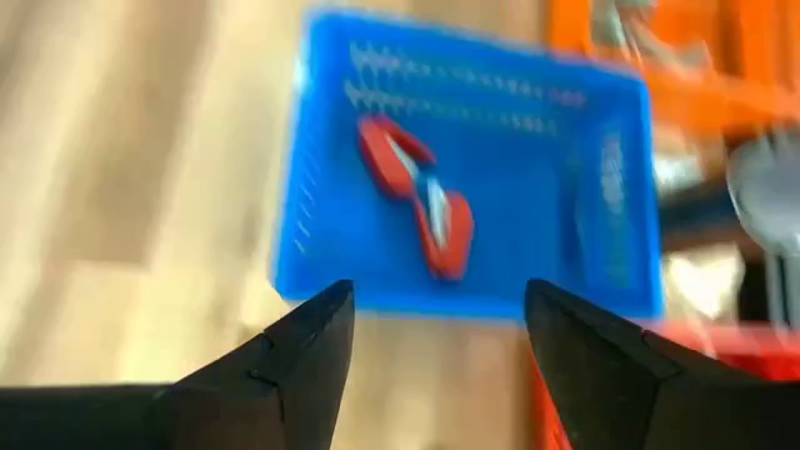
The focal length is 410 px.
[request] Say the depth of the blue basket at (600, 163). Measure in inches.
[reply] Maybe 7.8 inches.
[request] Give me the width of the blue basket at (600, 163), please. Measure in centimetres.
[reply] The blue basket at (600, 163): about 15.2 centimetres.
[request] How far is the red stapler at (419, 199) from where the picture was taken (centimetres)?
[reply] It's 19.9 centimetres away.
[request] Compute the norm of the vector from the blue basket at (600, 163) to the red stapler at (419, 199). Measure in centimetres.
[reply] It's about 9.0 centimetres.
